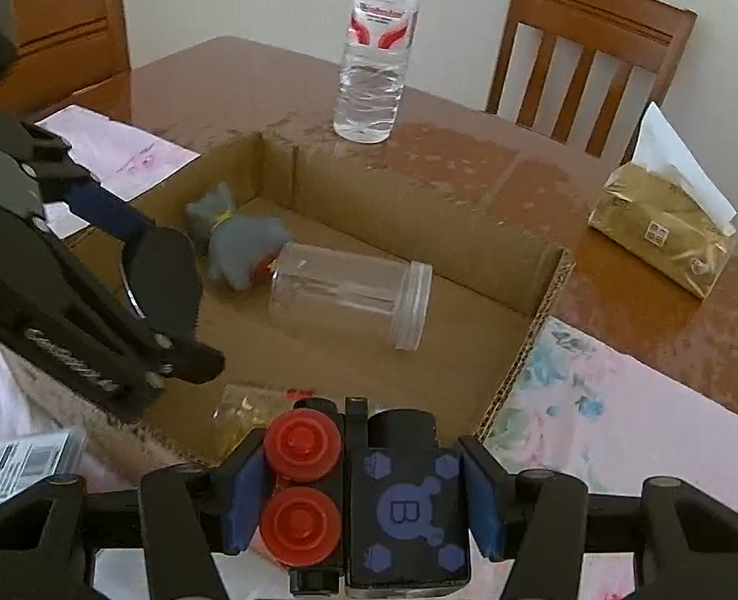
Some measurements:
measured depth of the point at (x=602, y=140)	1.136m
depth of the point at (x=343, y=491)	0.119m
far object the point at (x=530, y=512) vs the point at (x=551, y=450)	the point at (x=551, y=450)
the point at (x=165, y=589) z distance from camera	0.059m
